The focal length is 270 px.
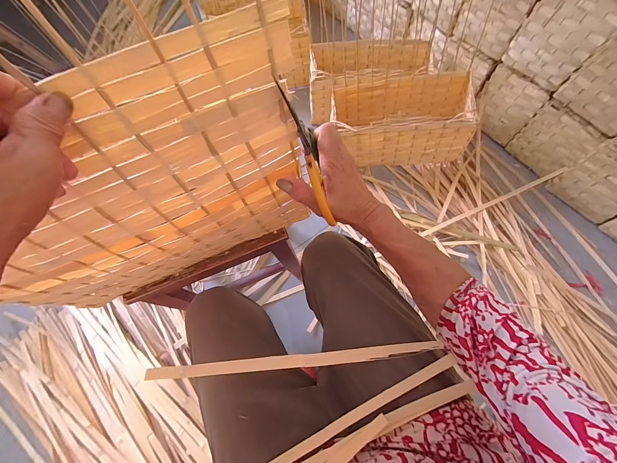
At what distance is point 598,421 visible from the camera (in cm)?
18.9

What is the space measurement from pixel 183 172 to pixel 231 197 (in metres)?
0.070

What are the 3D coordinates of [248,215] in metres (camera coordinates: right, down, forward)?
(-0.086, -0.023, 0.377)

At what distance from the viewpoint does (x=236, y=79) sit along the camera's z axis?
0.225 metres

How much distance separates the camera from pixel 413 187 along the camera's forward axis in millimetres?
935

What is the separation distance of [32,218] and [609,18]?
1.110 m

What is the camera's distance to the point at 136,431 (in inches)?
27.56

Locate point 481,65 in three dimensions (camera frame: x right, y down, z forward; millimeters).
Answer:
(572, -549, 878)

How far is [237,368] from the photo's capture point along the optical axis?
370 millimetres

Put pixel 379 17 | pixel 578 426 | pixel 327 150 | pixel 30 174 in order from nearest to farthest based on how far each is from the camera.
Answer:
pixel 30 174 → pixel 578 426 → pixel 327 150 → pixel 379 17

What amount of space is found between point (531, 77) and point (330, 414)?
1057mm

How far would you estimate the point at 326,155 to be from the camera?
0.320m

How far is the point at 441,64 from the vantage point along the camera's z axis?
984 mm

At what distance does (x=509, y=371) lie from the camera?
0.247 m

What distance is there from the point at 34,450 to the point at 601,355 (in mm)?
1531

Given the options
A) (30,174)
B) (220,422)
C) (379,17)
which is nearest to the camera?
(30,174)

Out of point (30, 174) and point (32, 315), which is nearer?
point (30, 174)

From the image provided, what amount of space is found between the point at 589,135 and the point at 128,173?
1.112 meters

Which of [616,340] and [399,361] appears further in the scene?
[616,340]

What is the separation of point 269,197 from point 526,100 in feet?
3.145

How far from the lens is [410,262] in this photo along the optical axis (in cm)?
32.0

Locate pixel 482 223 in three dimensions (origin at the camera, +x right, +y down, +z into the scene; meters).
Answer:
(0.543, -0.026, 0.828)

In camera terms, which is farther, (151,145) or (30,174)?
(151,145)
